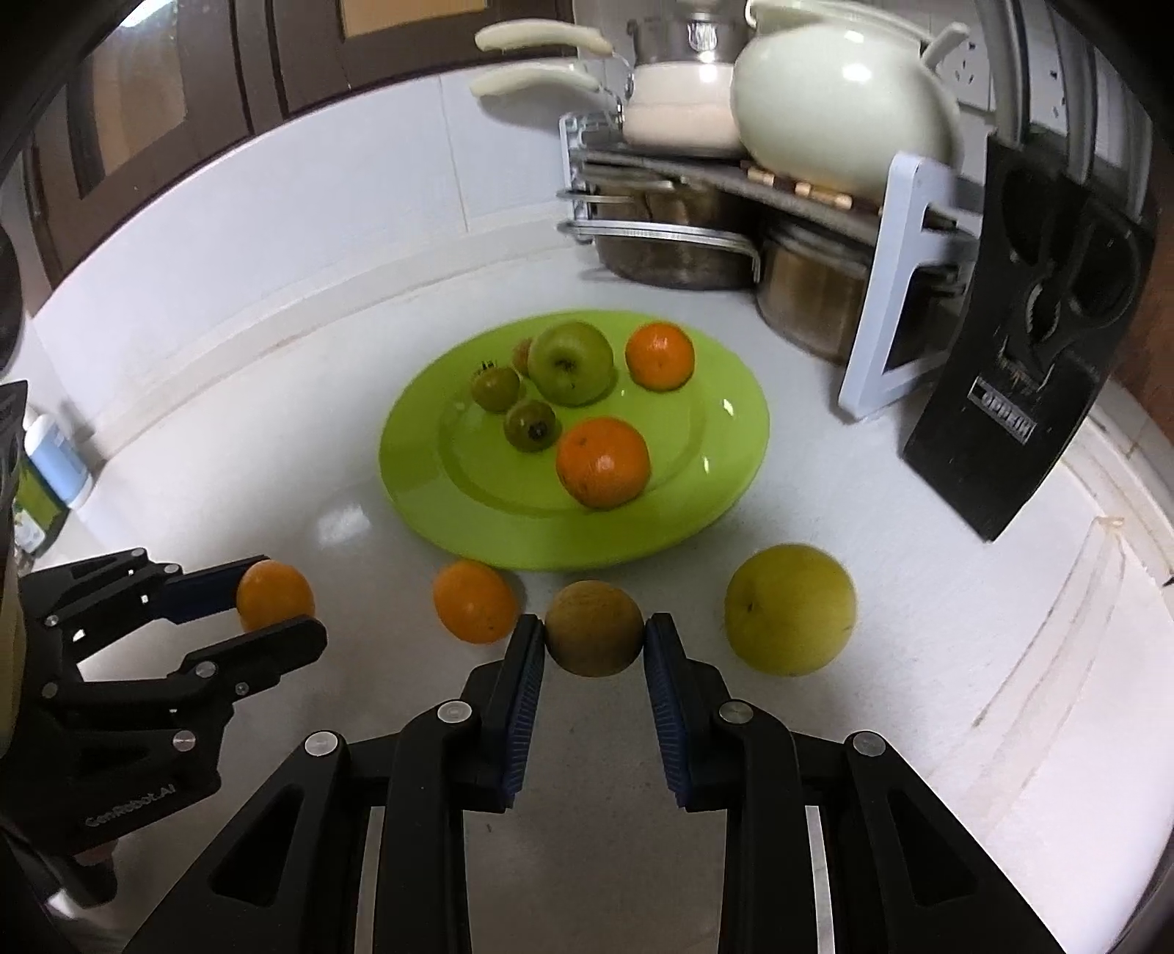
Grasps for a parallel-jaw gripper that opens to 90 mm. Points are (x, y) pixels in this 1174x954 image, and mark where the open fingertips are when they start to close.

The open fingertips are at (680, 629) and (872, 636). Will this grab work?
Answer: Yes

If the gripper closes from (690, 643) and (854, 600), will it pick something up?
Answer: Yes

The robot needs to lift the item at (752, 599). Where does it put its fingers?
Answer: [[706, 574], [852, 673]]

